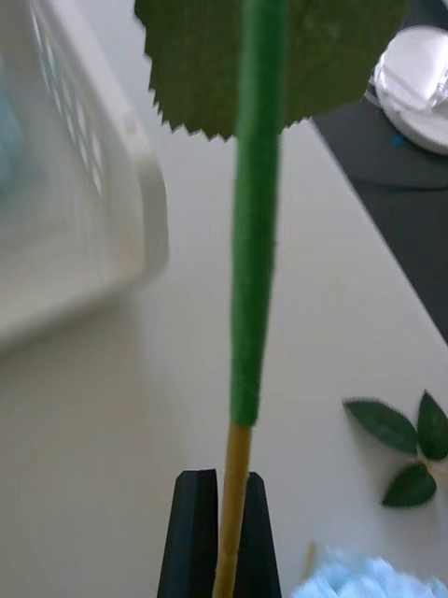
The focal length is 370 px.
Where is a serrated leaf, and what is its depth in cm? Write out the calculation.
Location: (383, 422)
Edges: (353, 399), (416, 446)
Apparent size = √((416 - 353)² + (446 - 399)²) = 79 px
Actual size ≈ 6.9 cm
Distance from the camera = focal length × actual size / apparent size = 370 × 6.9 / 79 = 32.3 cm
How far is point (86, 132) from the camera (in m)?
0.251
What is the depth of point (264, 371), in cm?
31.9
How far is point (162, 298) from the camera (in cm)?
31.3
